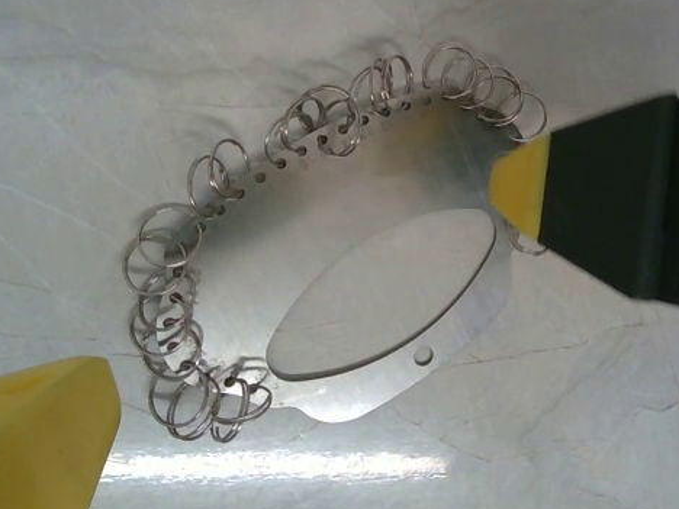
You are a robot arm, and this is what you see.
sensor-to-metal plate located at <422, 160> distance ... 0.247 m
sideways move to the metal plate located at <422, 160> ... right by 0.011 m
